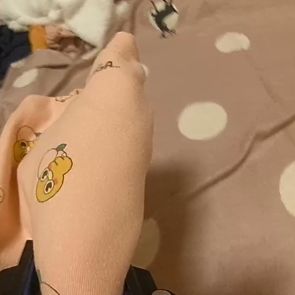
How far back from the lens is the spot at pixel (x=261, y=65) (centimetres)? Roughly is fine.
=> 36 centimetres.
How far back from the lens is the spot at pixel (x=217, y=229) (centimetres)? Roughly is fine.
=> 24 centimetres.
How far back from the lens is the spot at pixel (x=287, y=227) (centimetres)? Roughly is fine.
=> 21 centimetres.
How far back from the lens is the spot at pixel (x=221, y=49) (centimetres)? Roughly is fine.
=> 42 centimetres.
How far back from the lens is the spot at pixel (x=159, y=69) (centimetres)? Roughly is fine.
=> 44 centimetres.
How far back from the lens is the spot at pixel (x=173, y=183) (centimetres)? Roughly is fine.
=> 28 centimetres.
